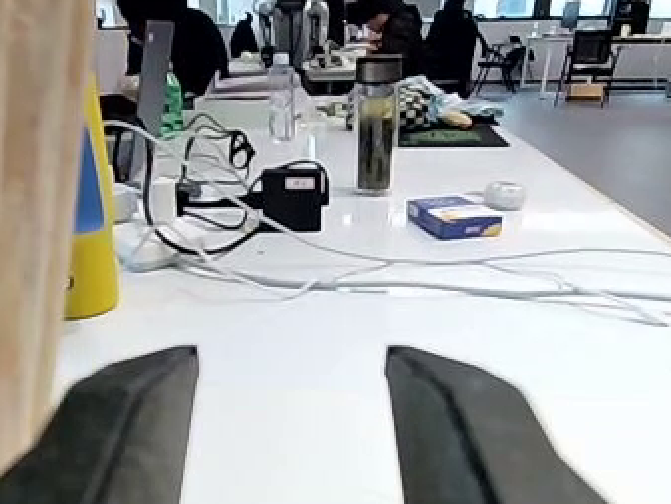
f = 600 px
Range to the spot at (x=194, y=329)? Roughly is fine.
44 cm or so.
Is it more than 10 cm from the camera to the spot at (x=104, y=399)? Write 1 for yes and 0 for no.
0
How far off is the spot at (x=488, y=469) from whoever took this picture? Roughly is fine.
About 6 cm from the camera.
